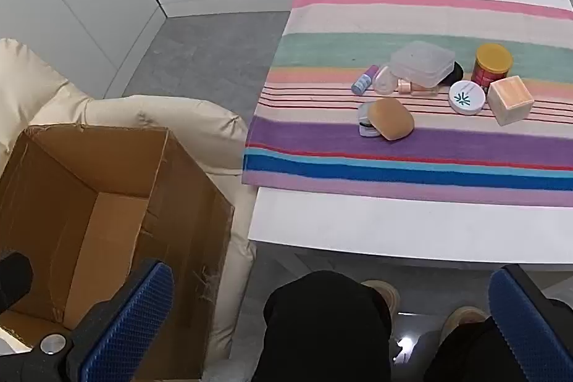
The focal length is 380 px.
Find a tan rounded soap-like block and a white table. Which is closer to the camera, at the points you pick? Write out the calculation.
Tan rounded soap-like block: pixel (391, 119), depth ≈ 51.0 cm
White table: pixel (438, 229), depth ≈ 45.9 cm
Compare the depths: 45.9 < 51.0
Closer to the camera: white table
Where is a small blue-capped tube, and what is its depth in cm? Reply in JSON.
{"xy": [364, 82], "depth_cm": 56.8}
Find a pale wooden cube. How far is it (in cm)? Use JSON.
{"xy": [511, 100], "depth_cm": 48.1}
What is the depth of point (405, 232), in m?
0.47
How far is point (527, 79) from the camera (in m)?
0.54
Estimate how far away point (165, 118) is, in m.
0.53
